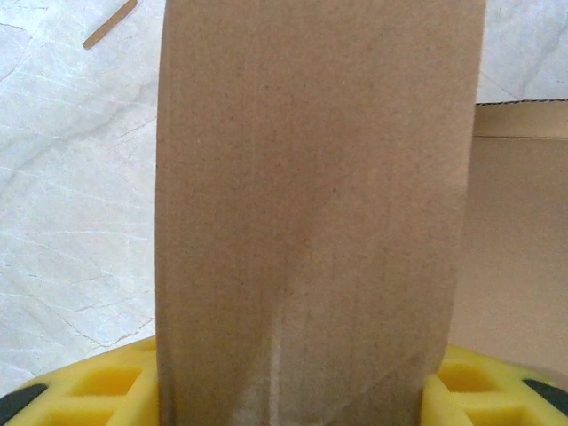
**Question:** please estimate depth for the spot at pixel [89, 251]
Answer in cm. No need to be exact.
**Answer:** 21 cm

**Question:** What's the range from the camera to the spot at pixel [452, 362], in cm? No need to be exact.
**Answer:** 7 cm

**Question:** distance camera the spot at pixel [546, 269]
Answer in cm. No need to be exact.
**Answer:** 21 cm

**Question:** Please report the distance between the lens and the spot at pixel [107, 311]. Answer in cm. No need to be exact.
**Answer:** 21 cm

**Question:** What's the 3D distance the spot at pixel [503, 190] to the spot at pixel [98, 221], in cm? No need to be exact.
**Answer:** 24 cm

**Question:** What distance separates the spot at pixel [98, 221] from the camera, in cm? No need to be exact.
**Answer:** 21 cm

